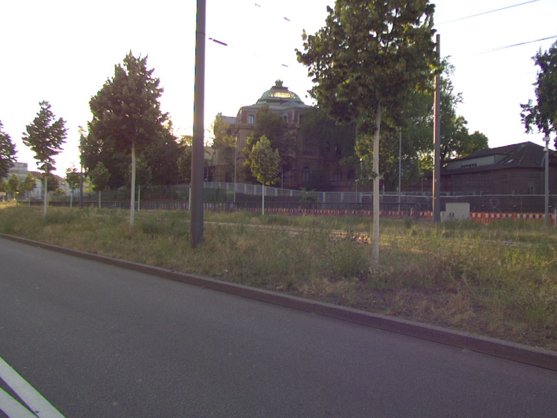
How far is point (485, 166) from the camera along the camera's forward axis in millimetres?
61967

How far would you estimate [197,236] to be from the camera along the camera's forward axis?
11824 millimetres

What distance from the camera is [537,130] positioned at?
1565 inches

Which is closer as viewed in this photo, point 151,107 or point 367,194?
point 151,107

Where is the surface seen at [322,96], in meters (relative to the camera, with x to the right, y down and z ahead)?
(0.80, -1.95, 7.64)

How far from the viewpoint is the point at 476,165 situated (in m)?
64.0

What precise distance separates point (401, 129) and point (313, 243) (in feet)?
15.1

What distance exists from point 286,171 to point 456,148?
2951 cm

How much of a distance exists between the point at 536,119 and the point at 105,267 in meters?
37.3

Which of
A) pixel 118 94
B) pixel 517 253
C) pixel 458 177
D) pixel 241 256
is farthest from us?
pixel 458 177

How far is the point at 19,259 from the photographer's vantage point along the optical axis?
1145cm

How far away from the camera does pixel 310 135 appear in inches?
2935

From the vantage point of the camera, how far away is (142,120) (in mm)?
14196

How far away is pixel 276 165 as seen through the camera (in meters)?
30.9

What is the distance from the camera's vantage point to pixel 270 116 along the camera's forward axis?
7334cm

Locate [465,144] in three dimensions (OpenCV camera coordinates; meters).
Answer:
(32.81, -11.02, 73.15)

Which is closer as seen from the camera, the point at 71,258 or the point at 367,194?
the point at 71,258

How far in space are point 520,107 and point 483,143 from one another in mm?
37105

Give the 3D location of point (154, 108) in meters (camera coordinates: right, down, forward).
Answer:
(-3.97, -3.15, 14.16)

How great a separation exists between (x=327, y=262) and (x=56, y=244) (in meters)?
8.76

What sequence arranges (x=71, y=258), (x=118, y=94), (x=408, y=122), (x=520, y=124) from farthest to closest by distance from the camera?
(x=520, y=124) → (x=118, y=94) → (x=71, y=258) → (x=408, y=122)

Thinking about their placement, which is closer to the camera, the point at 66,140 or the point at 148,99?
the point at 148,99

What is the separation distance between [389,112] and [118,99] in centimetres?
1004
